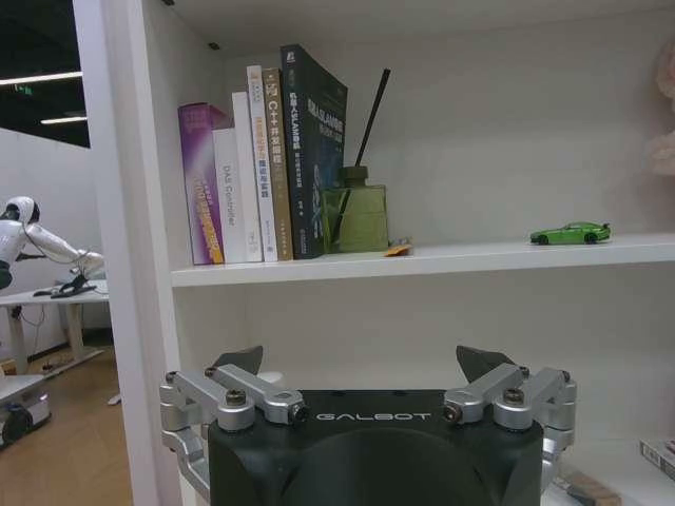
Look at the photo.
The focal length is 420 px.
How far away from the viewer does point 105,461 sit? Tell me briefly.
201 cm or so.
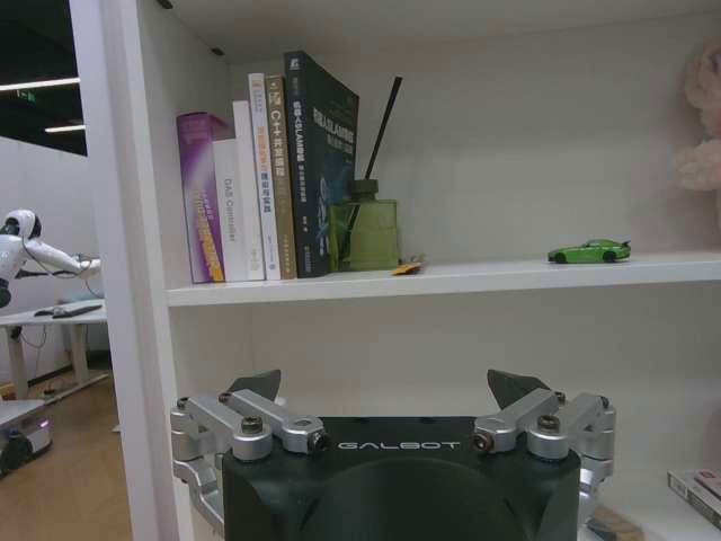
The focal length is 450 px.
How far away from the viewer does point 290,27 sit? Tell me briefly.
58 cm or so.
